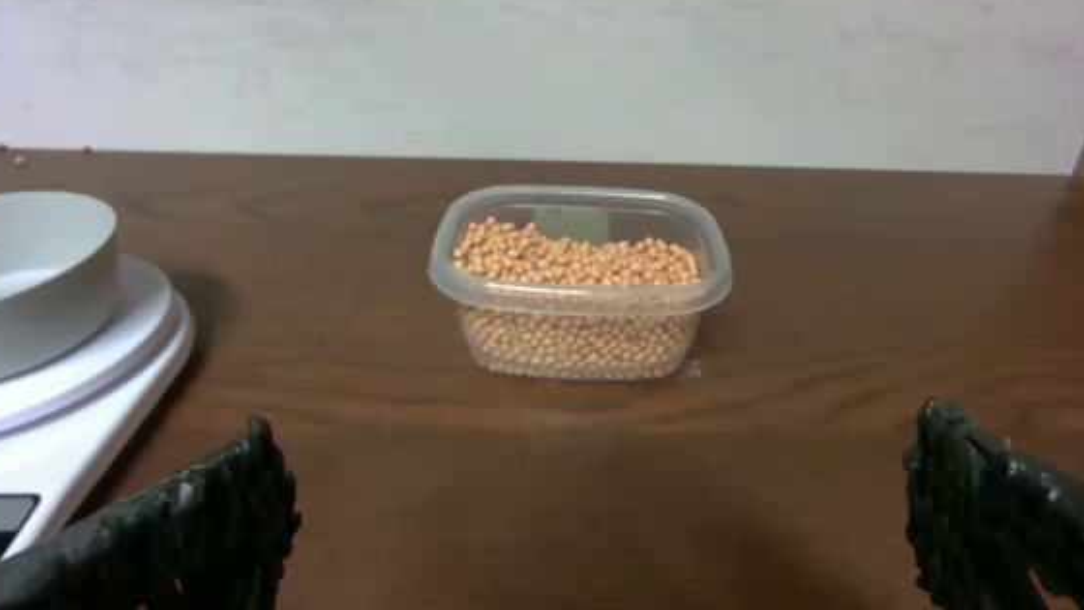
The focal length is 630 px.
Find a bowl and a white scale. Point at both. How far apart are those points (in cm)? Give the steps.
Bowl: pixel (43, 231), depth: about 33.4 cm
White scale: pixel (60, 413), depth: about 28.2 cm
Gap across the image: about 10.0 cm
Depth gap = 33.4 - 28.2 = 5.2 cm
Straight-line distance = sqrt(gap across the image^2 + depth gap^2) = sqrt(10.0^2 + 5.2^2) = 11.3 cm
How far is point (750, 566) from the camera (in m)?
0.261
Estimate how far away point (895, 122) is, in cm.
61.9
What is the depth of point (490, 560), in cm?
25.8
